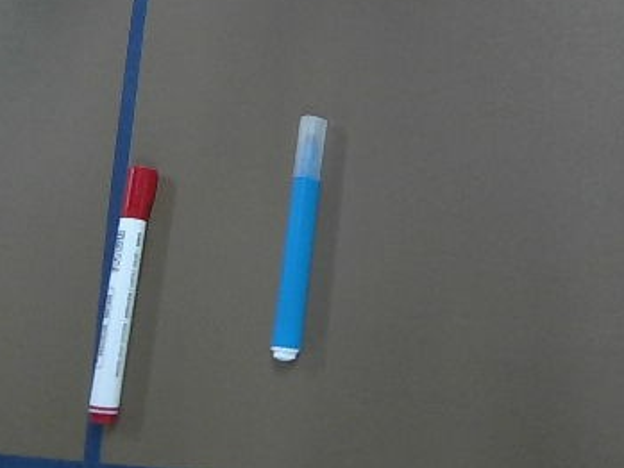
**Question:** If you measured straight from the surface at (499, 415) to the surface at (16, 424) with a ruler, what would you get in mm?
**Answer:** ~273 mm.

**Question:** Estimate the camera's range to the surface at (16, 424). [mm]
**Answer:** ~487 mm.

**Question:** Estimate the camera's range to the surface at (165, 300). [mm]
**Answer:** ~475 mm.

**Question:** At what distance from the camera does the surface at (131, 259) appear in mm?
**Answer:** ~473 mm.

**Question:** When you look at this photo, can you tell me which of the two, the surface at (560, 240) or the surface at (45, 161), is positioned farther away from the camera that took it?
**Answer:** The surface at (45, 161).

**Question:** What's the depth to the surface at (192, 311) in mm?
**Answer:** ~468 mm.

